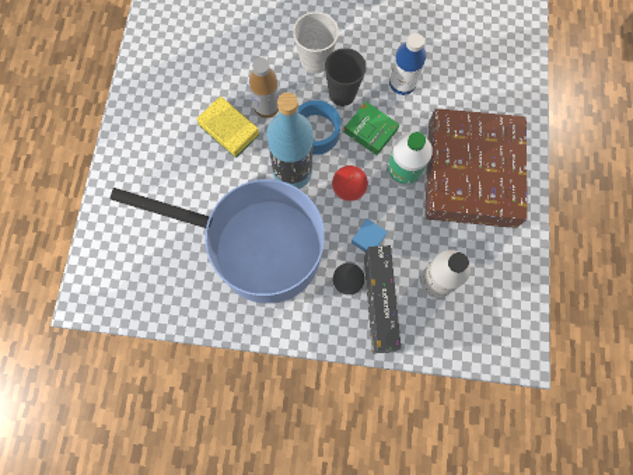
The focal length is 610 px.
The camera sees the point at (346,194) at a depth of 44.1 inches.
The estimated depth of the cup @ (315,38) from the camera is 47.8 inches.
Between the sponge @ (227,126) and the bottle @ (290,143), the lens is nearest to the bottle.
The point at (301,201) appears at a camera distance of 42.9 inches.
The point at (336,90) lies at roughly 44.8 inches from the camera.
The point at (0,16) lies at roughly 76.8 inches from the camera.
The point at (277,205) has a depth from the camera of 45.6 inches.
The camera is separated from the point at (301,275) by 44.4 inches.
